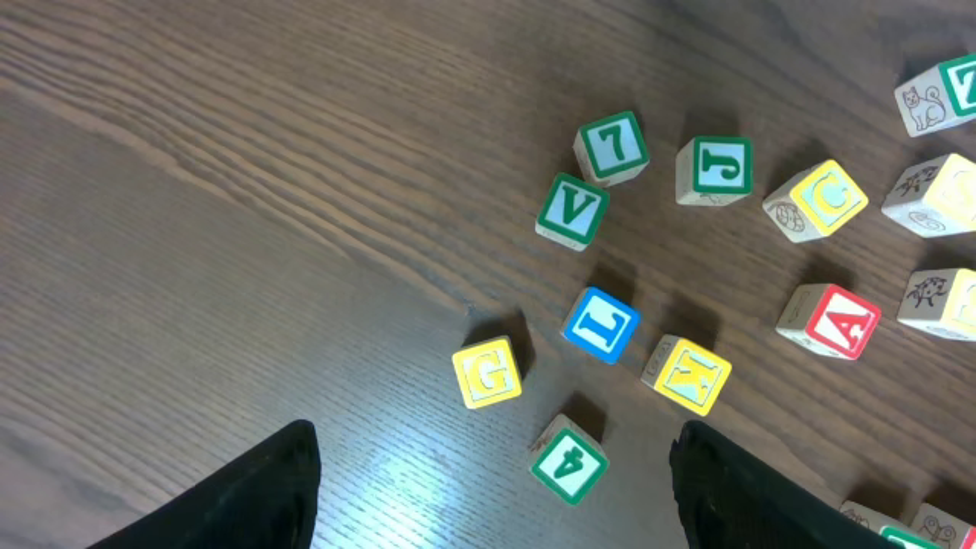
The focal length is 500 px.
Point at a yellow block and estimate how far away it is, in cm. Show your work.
Pixel: (485, 368)
Endpoints: (478, 343), (495, 402)
Span in the image = sqrt((495 - 478)**2 + (402 - 343)**2) = 61 px
Real span ~ 3.1 cm
Distance from the camera = focal length * real span / span in the image = 500 * 3.1 / 61 = 25.4 cm
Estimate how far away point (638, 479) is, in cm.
27.7
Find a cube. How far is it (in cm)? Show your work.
Pixel: (607, 145)
Endpoints: (578, 162), (643, 140)
Span in the image = sqrt((643 - 578)**2 + (162 - 140)**2) = 69 px
Real span ~ 3.5 cm
Distance from the camera = focal length * real span / span in the image = 500 * 3.5 / 69 = 25.4 cm
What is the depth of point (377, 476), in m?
0.286
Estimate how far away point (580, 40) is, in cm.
29.3
